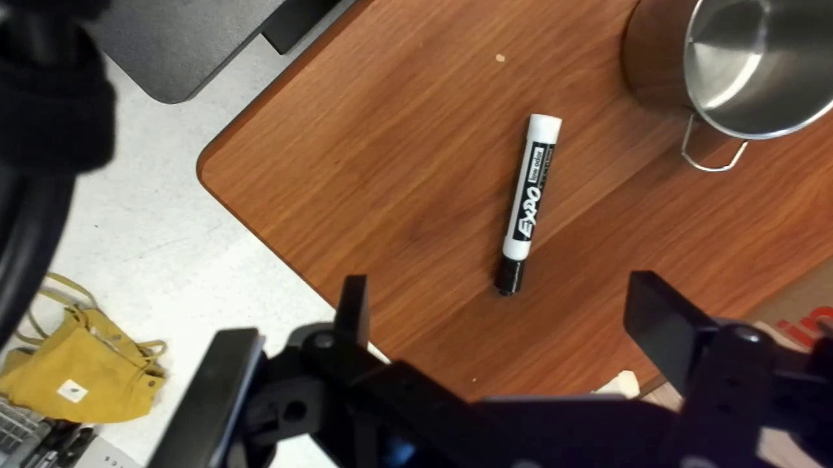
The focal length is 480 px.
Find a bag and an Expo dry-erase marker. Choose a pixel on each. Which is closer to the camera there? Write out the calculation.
Bag: pixel (98, 364), depth ~ 110.4 cm
Expo dry-erase marker: pixel (530, 178), depth ~ 30.4 cm
Depths: 30.4 < 110.4
Answer: Expo dry-erase marker
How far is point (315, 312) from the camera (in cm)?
116.4
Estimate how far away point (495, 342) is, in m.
0.358
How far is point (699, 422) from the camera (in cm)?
7.8
